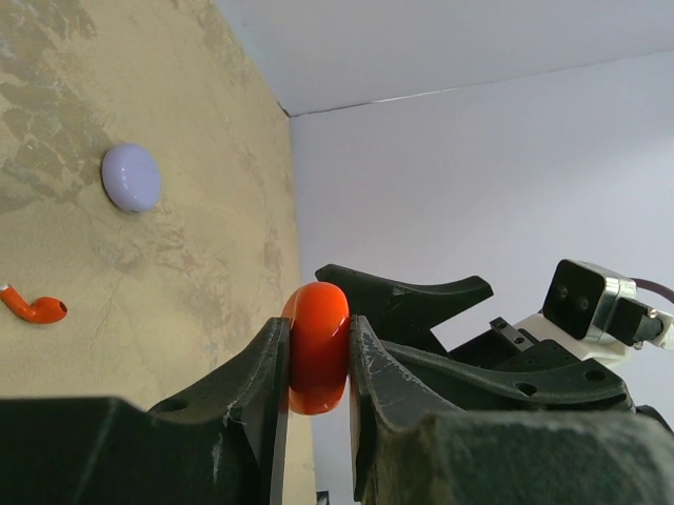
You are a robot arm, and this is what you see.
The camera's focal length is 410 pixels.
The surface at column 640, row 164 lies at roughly 0.725 meters from the camera.
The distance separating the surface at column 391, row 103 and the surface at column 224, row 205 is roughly 0.489 meters.
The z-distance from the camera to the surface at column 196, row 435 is 0.044 meters.
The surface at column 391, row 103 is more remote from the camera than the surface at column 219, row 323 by 0.395 meters.
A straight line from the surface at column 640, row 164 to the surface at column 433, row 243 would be 0.394 meters long.
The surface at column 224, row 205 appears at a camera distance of 0.471 meters.
